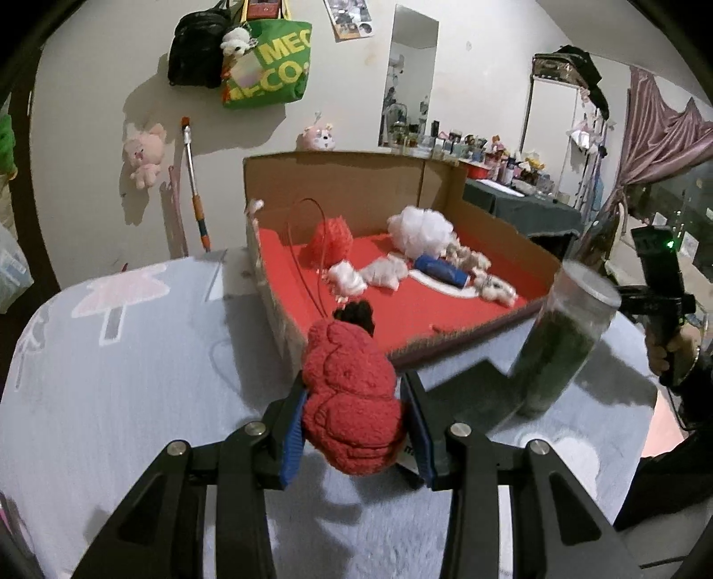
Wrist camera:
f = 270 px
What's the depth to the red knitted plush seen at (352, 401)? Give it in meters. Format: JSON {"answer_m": 0.091}
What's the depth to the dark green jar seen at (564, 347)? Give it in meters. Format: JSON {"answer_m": 0.151}
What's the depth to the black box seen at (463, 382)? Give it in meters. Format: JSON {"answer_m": 0.142}
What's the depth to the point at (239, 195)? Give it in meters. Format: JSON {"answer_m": 1.050}
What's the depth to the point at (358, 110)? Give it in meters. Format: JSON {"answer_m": 1.036}
